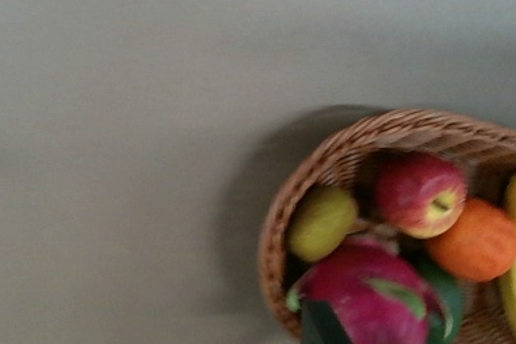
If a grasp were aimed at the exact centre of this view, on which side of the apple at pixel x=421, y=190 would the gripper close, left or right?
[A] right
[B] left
[B]
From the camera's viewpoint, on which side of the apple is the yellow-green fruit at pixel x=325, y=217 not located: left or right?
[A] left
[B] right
[B]
